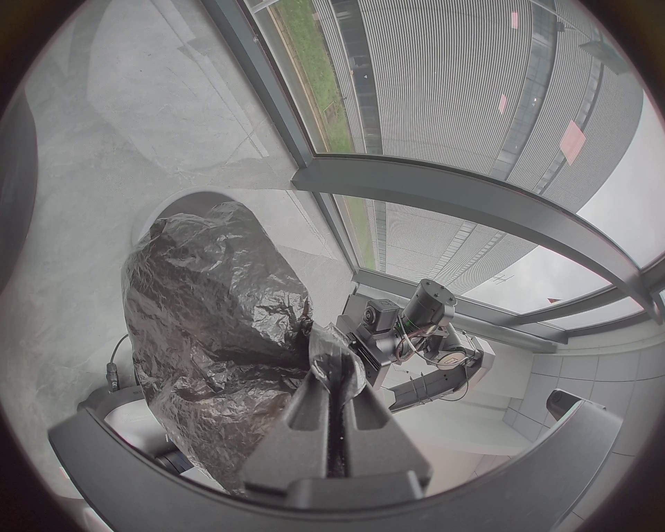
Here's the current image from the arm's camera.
Operator: Which is farther away in this picture, pixel (453, 344) or pixel (343, 104)? Use a full sentence.
Robot: Between pixel (343, 104) and pixel (453, 344), the one that lies farther from the camera is pixel (343, 104).
Operator: Could you figure out which of pixel (304, 129) and pixel (417, 276) is farther away? Use a full sentence.
Robot: Of the pair pixel (304, 129) and pixel (417, 276), the one farther out is pixel (417, 276).
Operator: Could you estimate how far pixel (330, 112) is from the camera in cm? Use a full sentence.
Robot: The distance between the camera and pixel (330, 112) comes out to 52.6 cm.
